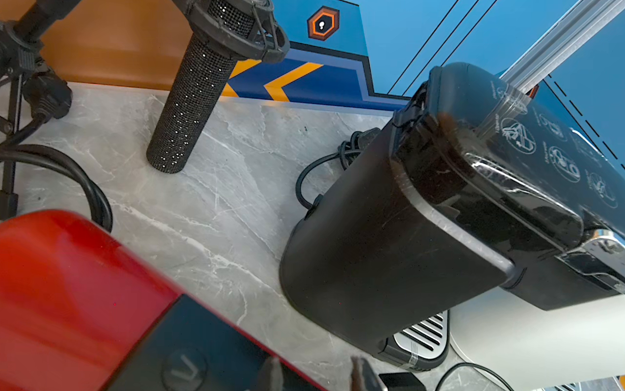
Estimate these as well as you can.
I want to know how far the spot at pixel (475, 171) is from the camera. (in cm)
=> 17.0 centimetres
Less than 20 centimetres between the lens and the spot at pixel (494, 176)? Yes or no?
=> yes
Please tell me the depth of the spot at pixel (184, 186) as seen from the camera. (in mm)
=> 345 millimetres
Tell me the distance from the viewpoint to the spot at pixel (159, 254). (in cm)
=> 30.2 centimetres
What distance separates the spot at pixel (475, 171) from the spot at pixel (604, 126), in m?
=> 0.562 metres
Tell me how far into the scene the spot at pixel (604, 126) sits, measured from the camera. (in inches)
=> 21.4 inches
